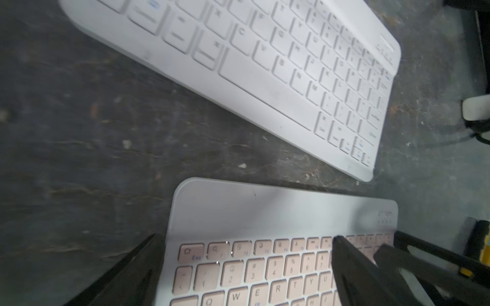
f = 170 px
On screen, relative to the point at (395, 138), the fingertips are lower.
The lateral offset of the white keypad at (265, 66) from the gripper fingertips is 13 mm right.
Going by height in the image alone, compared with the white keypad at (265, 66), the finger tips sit lower.
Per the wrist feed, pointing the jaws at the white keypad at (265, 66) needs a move up.
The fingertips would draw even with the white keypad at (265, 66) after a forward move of 75 mm.
